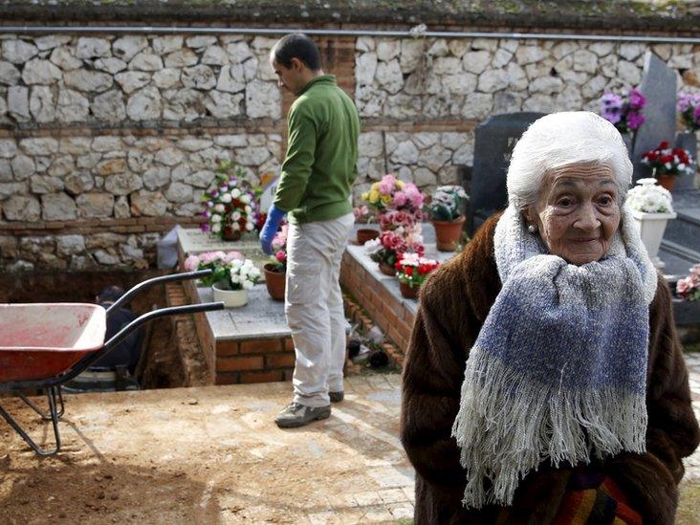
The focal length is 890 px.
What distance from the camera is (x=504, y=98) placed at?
1051cm

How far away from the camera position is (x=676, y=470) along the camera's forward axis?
2.37 metres

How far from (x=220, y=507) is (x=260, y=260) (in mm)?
3685

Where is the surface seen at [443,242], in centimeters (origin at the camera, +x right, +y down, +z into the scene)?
(84, -18, 804)

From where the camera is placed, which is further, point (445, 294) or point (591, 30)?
point (591, 30)

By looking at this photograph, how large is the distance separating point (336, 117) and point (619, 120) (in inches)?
209

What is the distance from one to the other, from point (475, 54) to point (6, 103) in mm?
5218

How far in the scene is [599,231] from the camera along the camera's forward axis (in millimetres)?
2205

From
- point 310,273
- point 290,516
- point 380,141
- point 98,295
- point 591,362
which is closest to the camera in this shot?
point 591,362

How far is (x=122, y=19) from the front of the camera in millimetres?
9184

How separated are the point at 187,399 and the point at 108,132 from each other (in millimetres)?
4742

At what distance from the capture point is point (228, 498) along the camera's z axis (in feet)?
14.3

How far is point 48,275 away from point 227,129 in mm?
2502

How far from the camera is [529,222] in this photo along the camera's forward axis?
229cm

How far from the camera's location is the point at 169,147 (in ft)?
31.6

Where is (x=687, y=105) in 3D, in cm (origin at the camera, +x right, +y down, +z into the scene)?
(378, -176, 1003)

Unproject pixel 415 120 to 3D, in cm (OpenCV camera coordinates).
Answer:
(76, -166, 1033)

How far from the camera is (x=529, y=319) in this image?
2118 mm

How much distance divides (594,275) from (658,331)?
0.34 m

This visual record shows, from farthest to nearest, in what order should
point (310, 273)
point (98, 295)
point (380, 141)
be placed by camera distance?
point (380, 141)
point (98, 295)
point (310, 273)

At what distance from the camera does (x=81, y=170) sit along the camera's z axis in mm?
9473

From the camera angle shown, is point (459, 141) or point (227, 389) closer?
point (227, 389)

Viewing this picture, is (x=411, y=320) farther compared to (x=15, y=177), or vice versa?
(x=15, y=177)
